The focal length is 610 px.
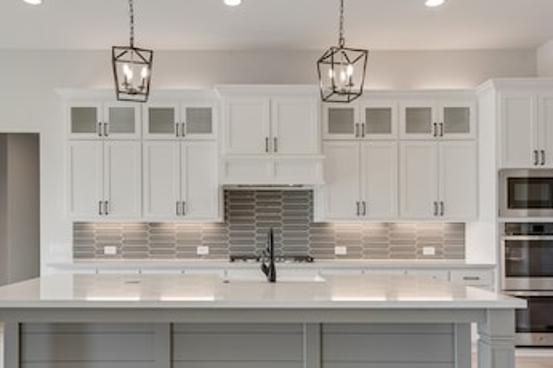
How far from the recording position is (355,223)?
21.2 feet

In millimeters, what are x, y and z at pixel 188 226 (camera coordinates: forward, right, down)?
(6343, -930, 451)

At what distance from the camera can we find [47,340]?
316cm

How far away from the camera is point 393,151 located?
6175mm

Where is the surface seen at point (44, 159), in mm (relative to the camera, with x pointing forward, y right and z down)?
(6324, -2446, -258)

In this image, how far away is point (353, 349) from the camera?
10.5 ft

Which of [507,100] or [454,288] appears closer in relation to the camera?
[454,288]

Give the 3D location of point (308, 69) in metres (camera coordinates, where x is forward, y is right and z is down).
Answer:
(6.57, 0.33, -1.20)

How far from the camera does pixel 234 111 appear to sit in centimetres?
595

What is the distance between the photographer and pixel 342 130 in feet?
20.2

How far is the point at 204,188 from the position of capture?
6.03 m

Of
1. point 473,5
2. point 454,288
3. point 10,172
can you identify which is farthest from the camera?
point 10,172

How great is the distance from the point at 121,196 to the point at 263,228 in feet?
4.99

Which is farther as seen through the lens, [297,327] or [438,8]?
[438,8]

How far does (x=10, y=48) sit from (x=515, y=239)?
539cm

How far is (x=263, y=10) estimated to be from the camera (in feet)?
17.7

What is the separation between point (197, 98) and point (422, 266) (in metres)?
2.73

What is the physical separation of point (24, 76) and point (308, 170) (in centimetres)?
315

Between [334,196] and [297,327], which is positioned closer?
[297,327]

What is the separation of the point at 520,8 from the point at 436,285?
3.24m

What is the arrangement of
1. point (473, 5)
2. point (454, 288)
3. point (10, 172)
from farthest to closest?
point (10, 172)
point (473, 5)
point (454, 288)

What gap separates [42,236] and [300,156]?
2.81 m

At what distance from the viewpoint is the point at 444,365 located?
321cm
